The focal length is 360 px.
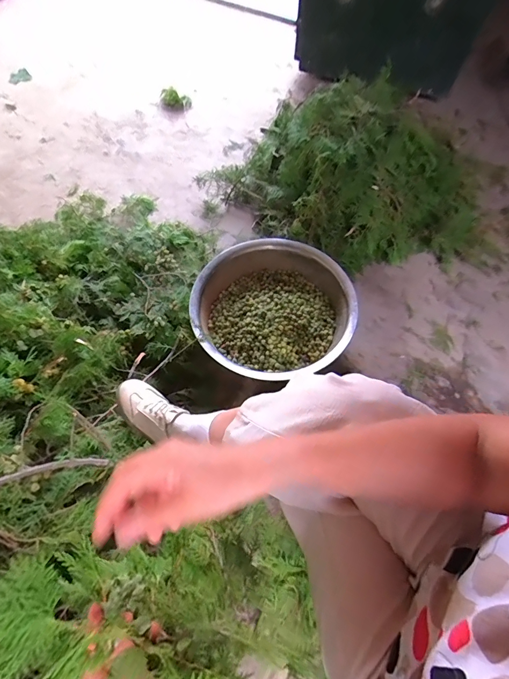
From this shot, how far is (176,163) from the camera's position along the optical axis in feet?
4.880

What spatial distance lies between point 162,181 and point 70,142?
0.473 metres

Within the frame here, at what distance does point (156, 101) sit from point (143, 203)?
0.621 m

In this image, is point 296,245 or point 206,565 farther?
point 296,245

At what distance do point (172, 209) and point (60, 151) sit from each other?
600mm

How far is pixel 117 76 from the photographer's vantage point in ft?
5.635

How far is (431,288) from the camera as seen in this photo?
3.864ft

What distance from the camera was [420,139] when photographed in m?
1.230

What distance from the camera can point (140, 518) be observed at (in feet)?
0.908

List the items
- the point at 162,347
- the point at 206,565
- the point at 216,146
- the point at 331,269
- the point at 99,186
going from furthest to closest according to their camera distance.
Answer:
the point at 216,146 → the point at 99,186 → the point at 331,269 → the point at 162,347 → the point at 206,565

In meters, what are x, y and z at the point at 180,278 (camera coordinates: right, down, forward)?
(-0.218, -0.178, 1.058)

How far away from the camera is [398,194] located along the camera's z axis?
1158 millimetres

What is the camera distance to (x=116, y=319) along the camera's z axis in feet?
3.286

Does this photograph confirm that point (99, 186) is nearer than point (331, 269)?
No

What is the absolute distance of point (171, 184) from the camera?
1.412m

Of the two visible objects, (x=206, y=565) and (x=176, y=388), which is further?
(x=176, y=388)

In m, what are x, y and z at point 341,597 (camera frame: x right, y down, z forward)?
(0.106, 0.313, 0.438)

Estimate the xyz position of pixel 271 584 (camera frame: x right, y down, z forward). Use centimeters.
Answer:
(3.7, 52.6, 77.5)

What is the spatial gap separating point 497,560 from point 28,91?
91.19 inches

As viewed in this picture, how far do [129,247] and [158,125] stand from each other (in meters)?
0.825

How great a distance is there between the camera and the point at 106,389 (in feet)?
2.836

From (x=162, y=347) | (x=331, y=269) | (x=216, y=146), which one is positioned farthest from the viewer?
(x=216, y=146)

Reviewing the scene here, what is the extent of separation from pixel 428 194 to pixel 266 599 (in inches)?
48.58
